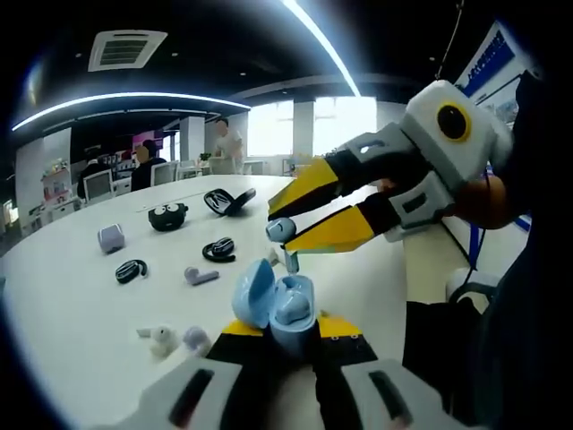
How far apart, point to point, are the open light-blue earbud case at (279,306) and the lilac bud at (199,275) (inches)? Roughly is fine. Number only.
4

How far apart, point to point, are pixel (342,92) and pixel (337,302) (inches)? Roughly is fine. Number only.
201

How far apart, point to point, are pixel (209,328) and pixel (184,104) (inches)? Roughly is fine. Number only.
229

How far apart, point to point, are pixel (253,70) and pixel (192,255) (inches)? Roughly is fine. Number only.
165

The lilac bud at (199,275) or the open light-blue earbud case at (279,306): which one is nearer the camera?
open light-blue earbud case

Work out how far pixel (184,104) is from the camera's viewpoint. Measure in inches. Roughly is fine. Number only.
151

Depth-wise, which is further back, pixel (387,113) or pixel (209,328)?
pixel (387,113)

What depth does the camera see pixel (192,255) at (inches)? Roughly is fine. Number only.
8

